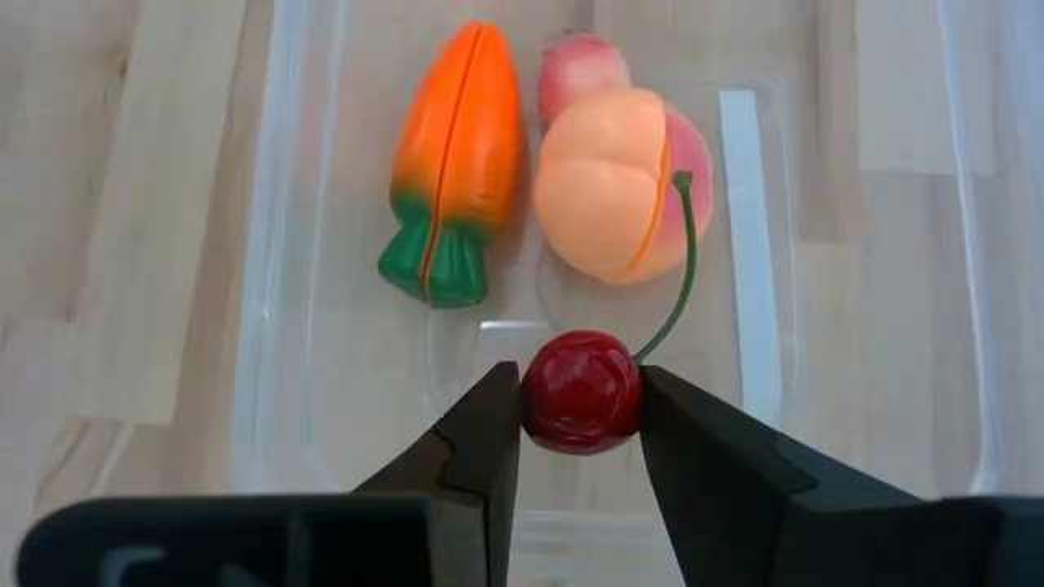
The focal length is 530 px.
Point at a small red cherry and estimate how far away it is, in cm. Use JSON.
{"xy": [581, 388], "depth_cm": 9.9}
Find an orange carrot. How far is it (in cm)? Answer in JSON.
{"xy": [444, 163], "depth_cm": 15.1}
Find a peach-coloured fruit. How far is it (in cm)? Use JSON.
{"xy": [612, 180], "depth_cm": 13.5}
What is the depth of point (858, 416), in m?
0.163
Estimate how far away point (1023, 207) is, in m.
0.169
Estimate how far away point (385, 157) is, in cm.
19.1
